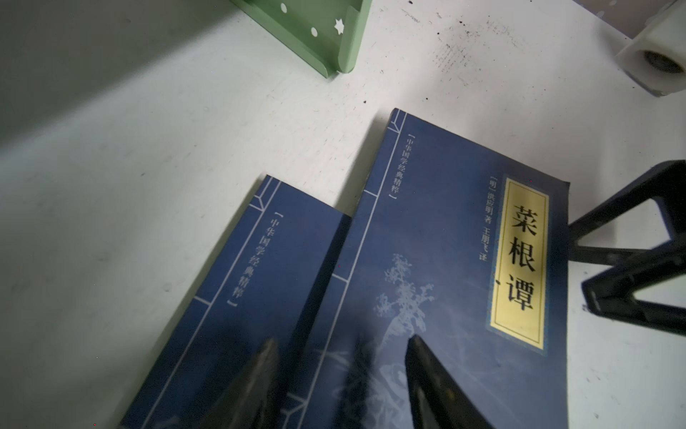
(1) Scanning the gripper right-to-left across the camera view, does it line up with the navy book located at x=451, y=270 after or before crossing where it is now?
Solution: Before.
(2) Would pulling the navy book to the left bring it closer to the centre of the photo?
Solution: Yes.
